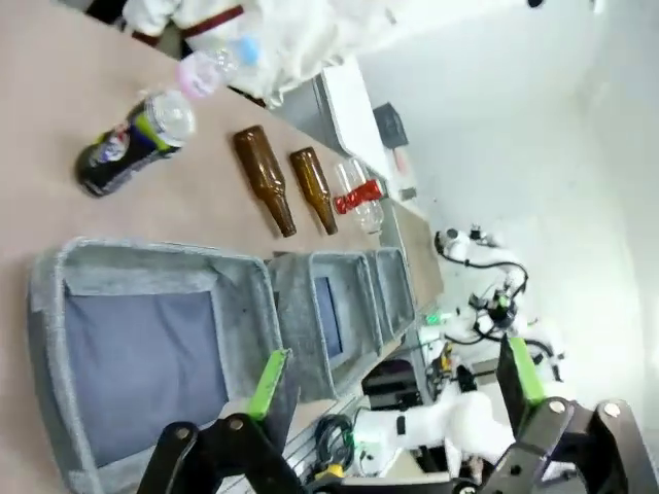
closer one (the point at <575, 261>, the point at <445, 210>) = point at <575, 261>
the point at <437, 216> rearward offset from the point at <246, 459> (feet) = 11
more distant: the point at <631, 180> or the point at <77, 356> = point at <631, 180>
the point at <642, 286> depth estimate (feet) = 8
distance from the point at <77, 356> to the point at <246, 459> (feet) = 1
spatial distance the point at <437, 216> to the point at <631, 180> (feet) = 6
